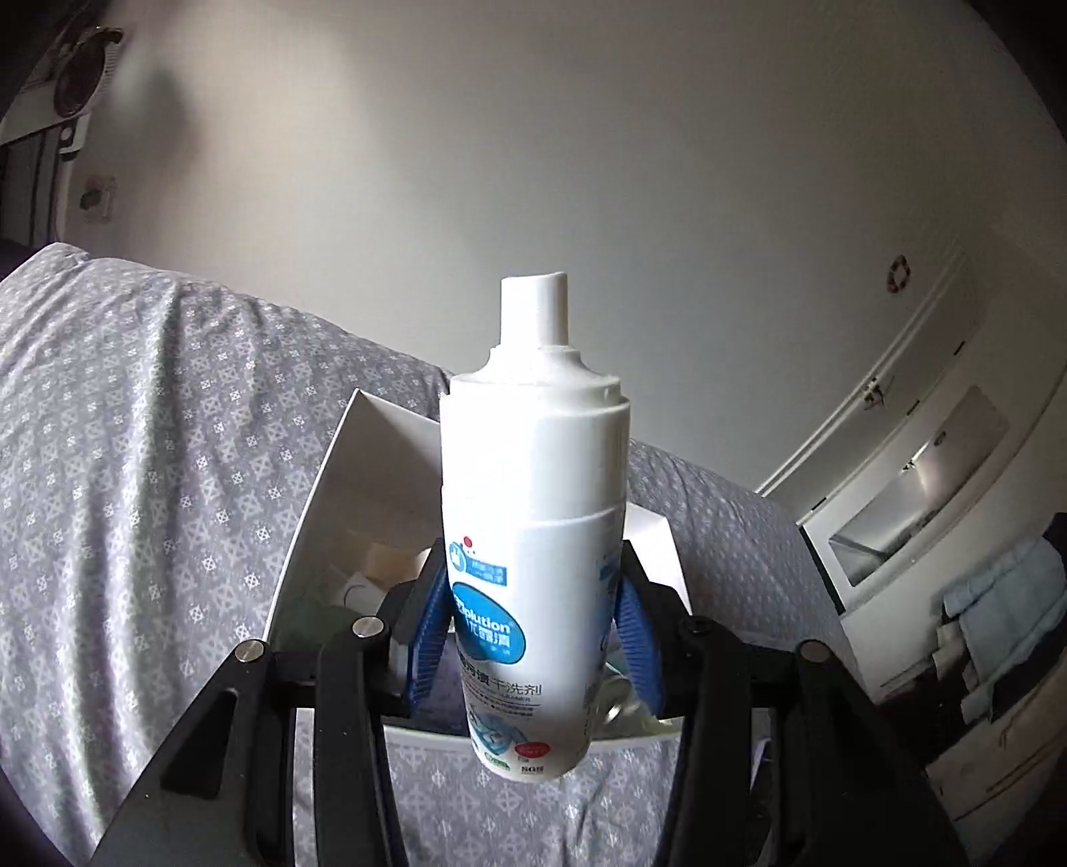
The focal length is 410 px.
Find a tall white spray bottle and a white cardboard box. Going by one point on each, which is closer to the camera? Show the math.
Tall white spray bottle: pixel (533, 493), depth ≈ 8.3 cm
White cardboard box: pixel (319, 487), depth ≈ 20.8 cm
Depths: 8.3 < 20.8
Closer: tall white spray bottle
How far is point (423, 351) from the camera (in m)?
1.146
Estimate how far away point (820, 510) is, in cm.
222.4
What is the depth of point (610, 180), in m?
0.875
